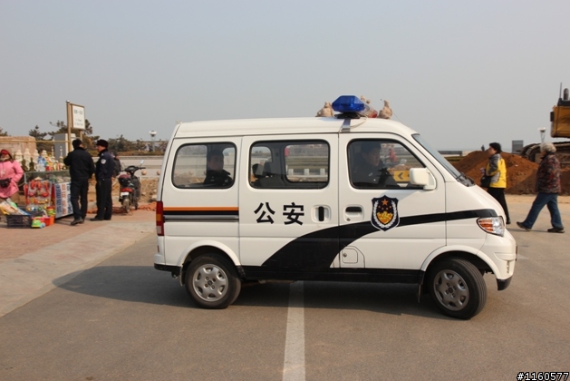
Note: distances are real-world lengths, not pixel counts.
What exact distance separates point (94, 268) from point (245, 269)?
148 inches

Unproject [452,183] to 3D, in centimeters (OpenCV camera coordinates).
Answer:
(175, -7, 589)

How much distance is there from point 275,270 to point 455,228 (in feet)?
6.56

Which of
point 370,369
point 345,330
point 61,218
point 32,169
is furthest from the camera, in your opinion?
point 32,169

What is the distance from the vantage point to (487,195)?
614cm

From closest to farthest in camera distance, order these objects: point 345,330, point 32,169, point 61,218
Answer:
point 345,330 → point 61,218 → point 32,169

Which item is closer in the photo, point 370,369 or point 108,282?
point 370,369

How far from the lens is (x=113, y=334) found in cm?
576

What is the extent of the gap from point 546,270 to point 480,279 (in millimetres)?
3225

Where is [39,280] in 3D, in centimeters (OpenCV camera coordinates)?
(-355, 130, 816)

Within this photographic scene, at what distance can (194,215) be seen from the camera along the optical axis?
6470 mm

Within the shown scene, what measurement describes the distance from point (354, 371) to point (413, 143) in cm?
254

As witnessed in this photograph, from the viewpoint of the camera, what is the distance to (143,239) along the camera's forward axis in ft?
39.2

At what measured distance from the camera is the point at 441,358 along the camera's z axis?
4.92 metres

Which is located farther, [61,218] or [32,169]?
[32,169]

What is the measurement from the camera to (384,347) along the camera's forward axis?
17.1ft

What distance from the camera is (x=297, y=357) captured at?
500cm

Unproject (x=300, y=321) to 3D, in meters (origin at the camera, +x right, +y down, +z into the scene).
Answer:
(0.17, 1.40, 6.05)

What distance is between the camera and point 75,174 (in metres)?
13.0

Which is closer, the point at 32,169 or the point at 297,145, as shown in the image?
the point at 297,145

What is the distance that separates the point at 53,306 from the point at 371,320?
385cm

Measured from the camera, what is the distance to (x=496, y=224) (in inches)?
228

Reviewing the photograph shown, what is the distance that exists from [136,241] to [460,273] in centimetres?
762
